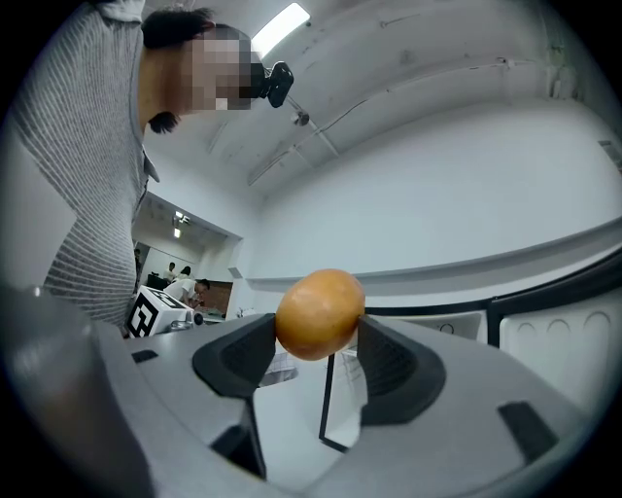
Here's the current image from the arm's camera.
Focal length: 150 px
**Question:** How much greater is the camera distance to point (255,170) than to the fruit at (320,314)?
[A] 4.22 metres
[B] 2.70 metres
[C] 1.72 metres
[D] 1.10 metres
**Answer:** B

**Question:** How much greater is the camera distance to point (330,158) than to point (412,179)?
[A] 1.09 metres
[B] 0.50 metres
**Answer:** A

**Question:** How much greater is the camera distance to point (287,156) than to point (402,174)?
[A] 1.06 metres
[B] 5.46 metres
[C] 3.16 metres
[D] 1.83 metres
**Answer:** A

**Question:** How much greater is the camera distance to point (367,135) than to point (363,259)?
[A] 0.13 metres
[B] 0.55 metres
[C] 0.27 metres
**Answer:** B

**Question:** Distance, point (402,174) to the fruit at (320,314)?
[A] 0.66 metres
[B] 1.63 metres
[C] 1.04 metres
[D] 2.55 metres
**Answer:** B

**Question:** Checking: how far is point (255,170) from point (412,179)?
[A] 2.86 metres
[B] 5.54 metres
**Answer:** A

